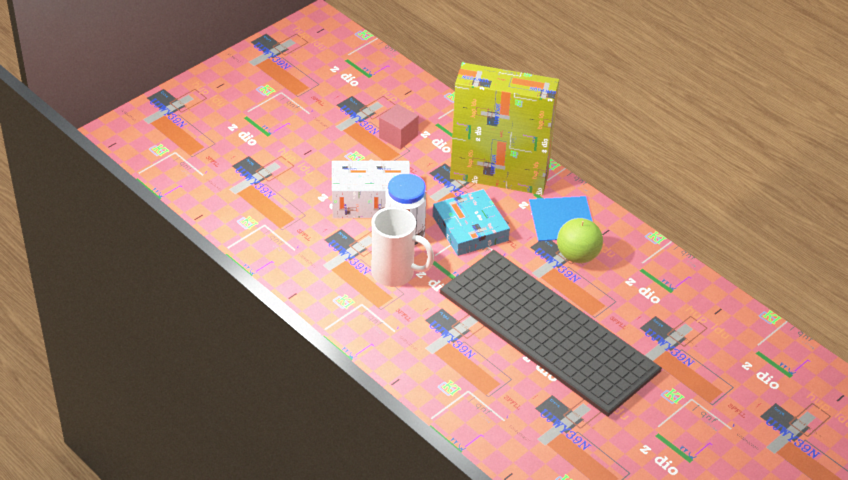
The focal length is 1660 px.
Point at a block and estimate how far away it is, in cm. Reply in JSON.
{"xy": [398, 126], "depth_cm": 291.7}
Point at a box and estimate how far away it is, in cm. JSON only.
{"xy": [362, 186], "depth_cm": 278.2}
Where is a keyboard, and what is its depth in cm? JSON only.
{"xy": [551, 332], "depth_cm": 263.2}
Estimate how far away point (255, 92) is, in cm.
304.6
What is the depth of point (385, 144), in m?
2.957
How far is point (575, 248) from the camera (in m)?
2.718
